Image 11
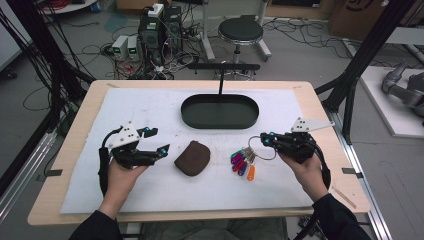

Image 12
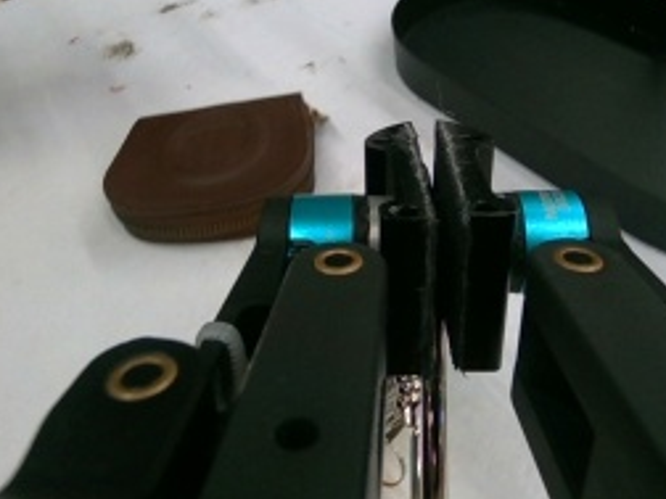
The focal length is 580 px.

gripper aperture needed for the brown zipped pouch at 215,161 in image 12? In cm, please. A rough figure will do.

11

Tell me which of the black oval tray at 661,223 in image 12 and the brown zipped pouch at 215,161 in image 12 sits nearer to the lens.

black oval tray

